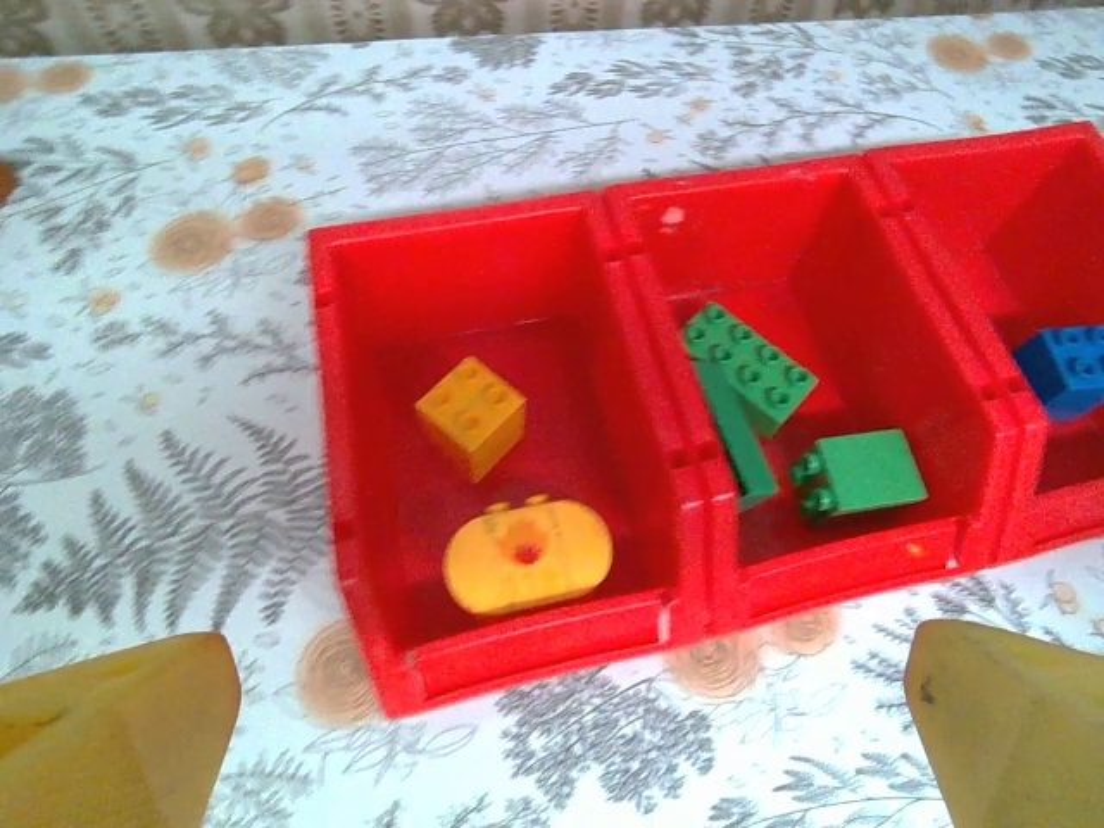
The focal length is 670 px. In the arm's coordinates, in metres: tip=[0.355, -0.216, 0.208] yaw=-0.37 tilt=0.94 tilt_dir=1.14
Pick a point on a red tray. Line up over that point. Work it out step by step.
Red tray: pixel (518, 664)
Spot straight below the gripper: (531, 732)
Offset right in the image ≈ -0.006 m
Offset up in the image ≈ 0.020 m
Image right, in the arm's axes = (cos(yaw), sin(yaw)) = (cos(-0.37), sin(-0.37)) = (0.932, -0.362)
Image up, in the arm's axes = (-sin(yaw), cos(yaw)) = (0.362, 0.932)
Move = offset right × image right + offset up × image up = -0.006 × (0.932, -0.362) + 0.020 × (0.362, 0.932) = (0.002, 0.021) m
Goal = tip + move = (0.355, -0.216) + (0.002, 0.021) = (0.357, -0.195) m
Length of the move = √(0.002² + 0.021²) = 0.021 m
Lined up before moving (within 0.02 m)? 0.021 ≥ 0.02, so no
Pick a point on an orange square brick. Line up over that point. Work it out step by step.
Orange square brick: pixel (470, 414)
Spot straight below the gripper: (531, 732)
Offset right in the image ≈ -0.027 m
Offset up in the image ≈ 0.114 m
Image right, in the arm's axes = (cos(yaw), sin(yaw)) = (cos(-0.37), sin(-0.37)) = (0.932, -0.362)
Image up, in the arm's axes = (-sin(yaw), cos(yaw)) = (0.362, 0.932)
Move = offset right × image right + offset up × image up = -0.027 × (0.932, -0.362) + 0.114 × (0.362, 0.932) = (0.016, 0.116) m
Goal = tip + move = (0.355, -0.216) + (0.016, 0.116) = (0.371, -0.100) m
Length of the move = √(0.016² + 0.116²) = 0.117 m
Lined up before moving (within 0.02 m)? 0.117 ≥ 0.02, so no
